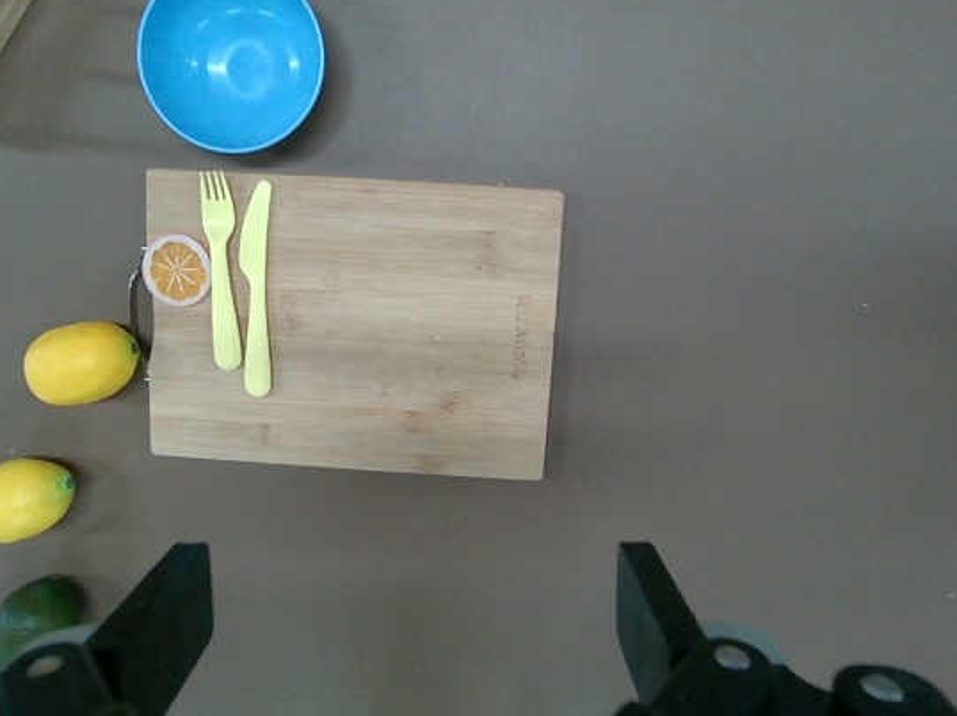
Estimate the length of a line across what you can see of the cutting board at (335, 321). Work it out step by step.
Actual size: about 32.1 cm
Opposite edges: (153, 309), (551, 336)
Apparent size = sqrt((551 - 153)^2 + (336 - 309)^2) = 399 px
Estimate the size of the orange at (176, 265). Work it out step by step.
Actual size: about 5.5 cm
Opposite edges: (176, 235), (176, 304)
Apparent size = 304 - 235 = 69 px
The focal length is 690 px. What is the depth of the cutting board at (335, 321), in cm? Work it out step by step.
Depth = focal length * actual size / apparent size = 690 * 32.1 / 399 = 55.5 cm
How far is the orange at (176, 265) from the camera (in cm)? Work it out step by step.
Depth = focal length * actual size / apparent size = 690 * 5.5 / 69 = 55.0 cm
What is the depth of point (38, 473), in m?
0.554
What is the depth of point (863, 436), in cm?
56.7
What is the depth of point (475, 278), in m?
0.543
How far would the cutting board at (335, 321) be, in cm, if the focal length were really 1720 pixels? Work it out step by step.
Depth = focal length * actual size / apparent size = 1720 * 32.1 / 399 = 138.4 cm
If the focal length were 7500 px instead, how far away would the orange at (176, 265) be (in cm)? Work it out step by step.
Depth = focal length * actual size / apparent size = 7500 * 5.5 / 69 = 597.8 cm
